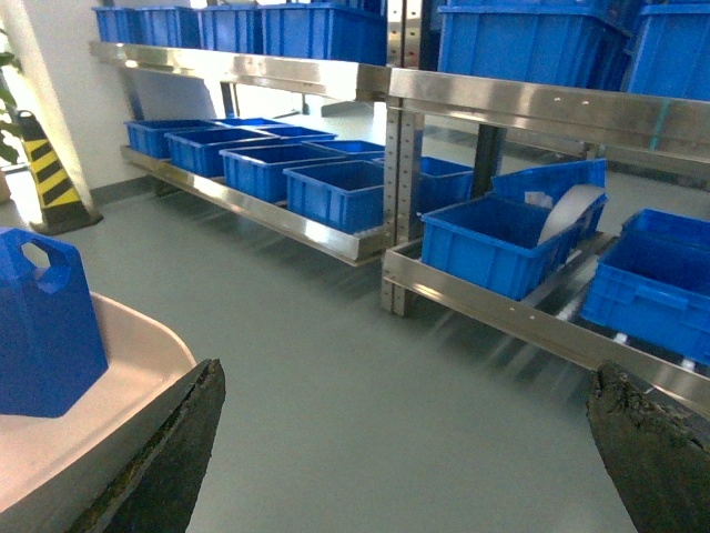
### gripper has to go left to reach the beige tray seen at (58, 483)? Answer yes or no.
Yes.

